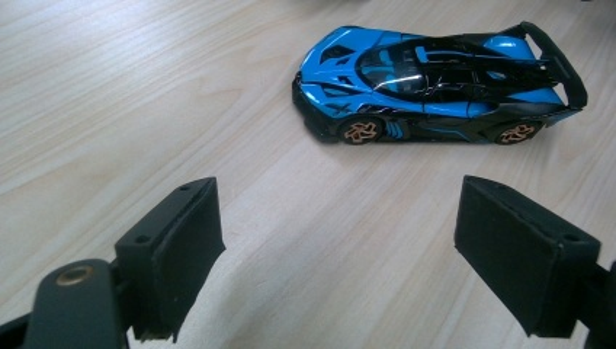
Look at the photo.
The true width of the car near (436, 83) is 56mm.
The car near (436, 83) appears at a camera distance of 160mm.
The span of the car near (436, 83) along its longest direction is 154mm.
